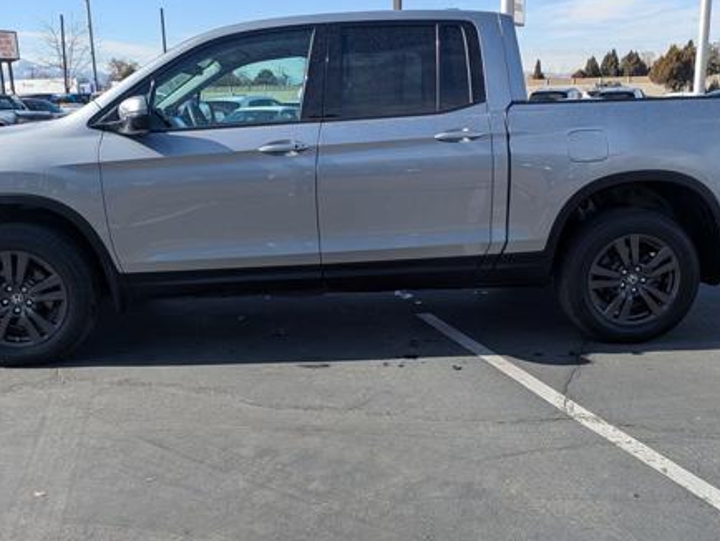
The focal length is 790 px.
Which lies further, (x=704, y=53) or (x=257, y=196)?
(x=704, y=53)

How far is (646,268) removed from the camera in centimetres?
504

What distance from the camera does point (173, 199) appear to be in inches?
184

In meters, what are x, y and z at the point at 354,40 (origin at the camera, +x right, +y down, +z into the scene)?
(-0.03, -1.39, 4.81)

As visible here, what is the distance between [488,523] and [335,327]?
2714 millimetres

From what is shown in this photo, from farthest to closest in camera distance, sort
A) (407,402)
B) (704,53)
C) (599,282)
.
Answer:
(704,53) → (599,282) → (407,402)

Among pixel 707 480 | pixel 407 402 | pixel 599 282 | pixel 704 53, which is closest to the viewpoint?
pixel 707 480

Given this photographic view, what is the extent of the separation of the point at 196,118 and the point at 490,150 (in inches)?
69.2

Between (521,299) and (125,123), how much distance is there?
11.2 feet

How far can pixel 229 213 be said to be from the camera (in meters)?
4.70

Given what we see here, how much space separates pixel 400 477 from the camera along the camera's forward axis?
3.45 metres

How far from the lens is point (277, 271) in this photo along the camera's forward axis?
190 inches

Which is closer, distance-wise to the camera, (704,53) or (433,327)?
(433,327)

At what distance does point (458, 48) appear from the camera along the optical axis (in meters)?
4.85

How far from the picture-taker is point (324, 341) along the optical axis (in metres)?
5.33

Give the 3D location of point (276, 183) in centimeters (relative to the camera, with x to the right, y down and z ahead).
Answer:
(-49, -51, 465)

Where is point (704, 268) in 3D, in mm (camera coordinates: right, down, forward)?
(2300, -17, 5277)

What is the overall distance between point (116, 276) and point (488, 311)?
9.08 ft

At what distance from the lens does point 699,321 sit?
5.68 meters

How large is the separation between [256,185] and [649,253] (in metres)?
2.53

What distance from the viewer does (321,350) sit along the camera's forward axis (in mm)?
5133

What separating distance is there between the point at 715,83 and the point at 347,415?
48.6 metres
